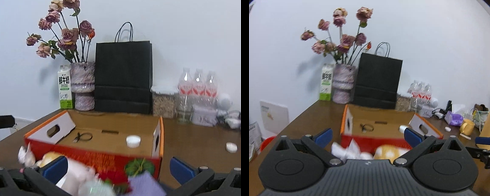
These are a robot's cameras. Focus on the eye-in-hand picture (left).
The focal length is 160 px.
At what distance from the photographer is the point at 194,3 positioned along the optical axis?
23.79 inches

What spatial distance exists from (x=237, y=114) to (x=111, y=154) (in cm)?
68.8

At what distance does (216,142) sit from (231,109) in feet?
1.085

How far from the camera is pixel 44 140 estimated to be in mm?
392

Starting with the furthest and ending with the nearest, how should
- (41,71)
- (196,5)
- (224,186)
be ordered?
(41,71) > (196,5) > (224,186)

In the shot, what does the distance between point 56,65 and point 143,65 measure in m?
0.555

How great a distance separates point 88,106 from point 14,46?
84.7 cm

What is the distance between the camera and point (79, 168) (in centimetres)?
26.7

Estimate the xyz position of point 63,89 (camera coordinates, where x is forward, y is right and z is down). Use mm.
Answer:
(796, -302, -53)

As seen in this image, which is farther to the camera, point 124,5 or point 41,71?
point 41,71

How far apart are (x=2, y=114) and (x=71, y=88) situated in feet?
3.367

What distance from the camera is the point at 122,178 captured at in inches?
8.60

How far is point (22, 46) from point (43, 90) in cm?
40.2

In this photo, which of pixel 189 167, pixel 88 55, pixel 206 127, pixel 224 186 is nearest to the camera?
pixel 224 186

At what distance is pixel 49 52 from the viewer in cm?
67.6

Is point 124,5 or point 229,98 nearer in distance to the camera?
point 229,98

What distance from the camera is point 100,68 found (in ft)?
2.311

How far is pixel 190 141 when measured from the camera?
0.454 m

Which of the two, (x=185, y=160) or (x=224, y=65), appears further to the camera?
(x=224, y=65)

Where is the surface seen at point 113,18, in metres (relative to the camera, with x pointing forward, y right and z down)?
(0.742, -0.036, -0.414)

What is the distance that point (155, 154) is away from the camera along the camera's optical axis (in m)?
0.330

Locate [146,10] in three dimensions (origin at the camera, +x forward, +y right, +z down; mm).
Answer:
(686, 125, -435)

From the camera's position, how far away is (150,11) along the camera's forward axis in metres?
0.681
